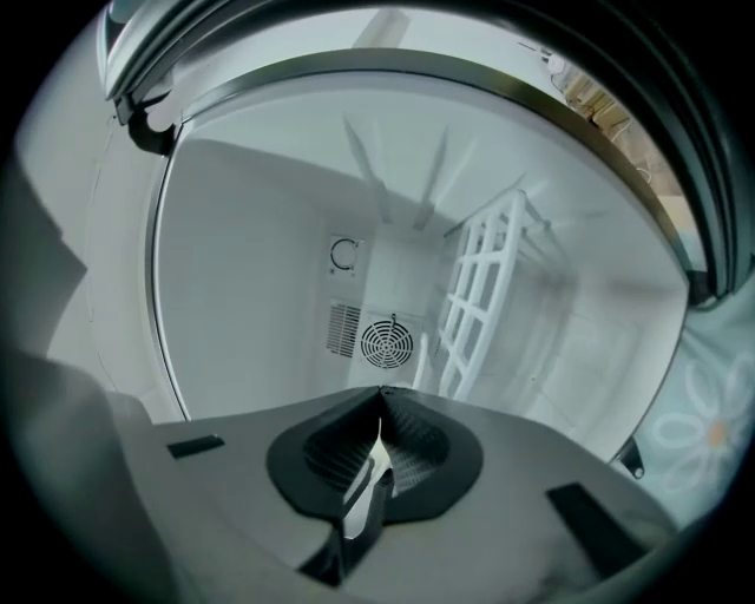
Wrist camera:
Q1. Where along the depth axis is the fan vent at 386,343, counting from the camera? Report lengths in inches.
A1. 10.4 inches

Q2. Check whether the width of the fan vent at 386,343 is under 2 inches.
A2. no

